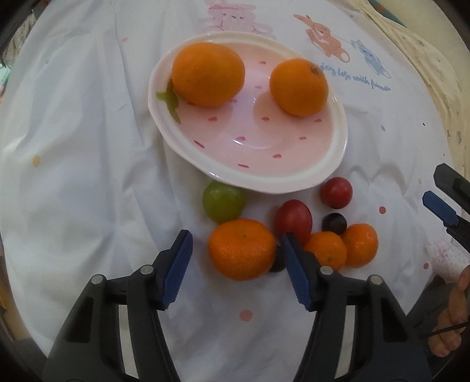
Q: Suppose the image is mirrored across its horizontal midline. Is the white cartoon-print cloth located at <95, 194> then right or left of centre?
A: left
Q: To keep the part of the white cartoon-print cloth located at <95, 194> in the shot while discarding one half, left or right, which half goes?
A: right
